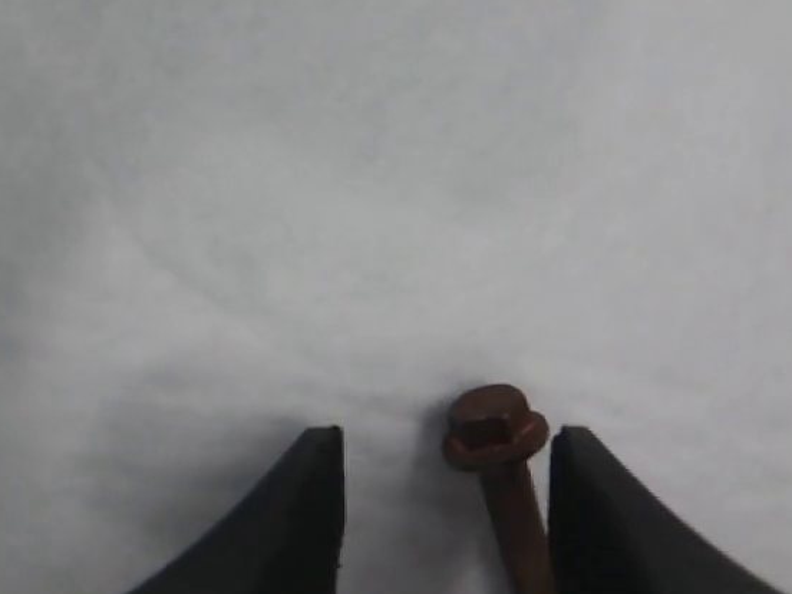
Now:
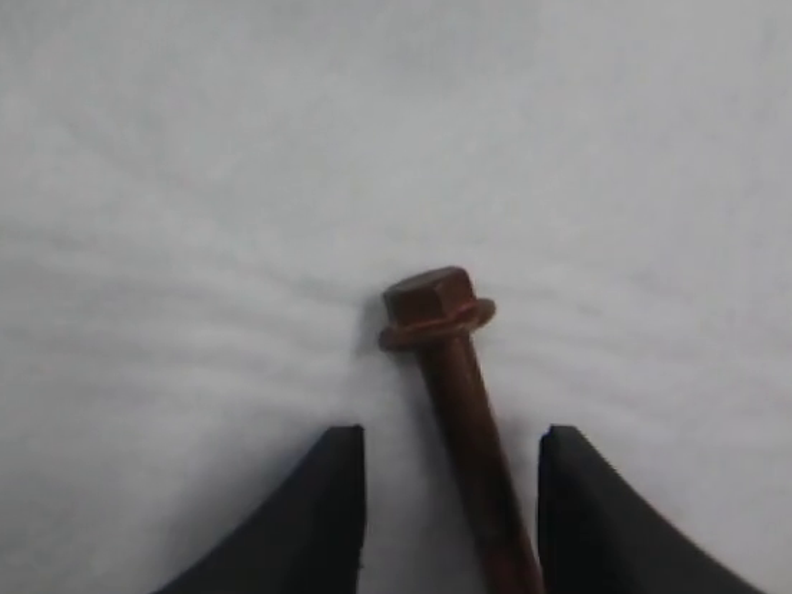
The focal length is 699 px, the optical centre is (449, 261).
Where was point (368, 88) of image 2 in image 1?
[431, 215]
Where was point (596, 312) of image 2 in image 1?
[623, 406]
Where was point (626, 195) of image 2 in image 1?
[651, 298]
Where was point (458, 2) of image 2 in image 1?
[510, 128]
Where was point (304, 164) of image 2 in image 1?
[375, 290]
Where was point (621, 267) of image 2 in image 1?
[645, 364]
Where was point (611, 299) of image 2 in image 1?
[636, 393]
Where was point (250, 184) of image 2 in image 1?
[328, 313]
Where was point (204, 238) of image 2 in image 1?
[288, 367]
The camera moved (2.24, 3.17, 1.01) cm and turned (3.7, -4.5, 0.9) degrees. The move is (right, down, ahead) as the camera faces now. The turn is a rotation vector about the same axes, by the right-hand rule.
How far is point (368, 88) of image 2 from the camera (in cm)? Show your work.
Same point in image 1: (431, 215)
Lens distortion: small
Without the rotation = (431, 215) rotated by (-3.7, 4.5, -0.9) degrees = (486, 260)
Shift in y = 260 - 88 = 172 px
Pixels from centre = 260 - 261 = -1 px
Depth = (focal length · move down - pixels from centre · move ahead) / shift = (699 · 3.17 - (-1) · 1.01) / 172 = (2215.83 - (-1.01)) / 172 = 2216.84 / 172 = 12.9 cm
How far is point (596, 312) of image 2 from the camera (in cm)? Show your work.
Same point in image 1: (623, 406)
Lens distortion: small
Without the rotation = (623, 406) rotated by (-3.7, 4.5, -0.9) degrees = (689, 455)
Shift in y = 455 - 312 = 143 px
Pixels from centre = 455 - 261 = 194 px
Depth = (focal length · move down - pixels from centre · move ahead) / shift = (699 · 3.17 - 194 · 1.01) / 143 = (2215.83 - 195.94) / 143 = 2019.89 / 143 = 14.1 cm
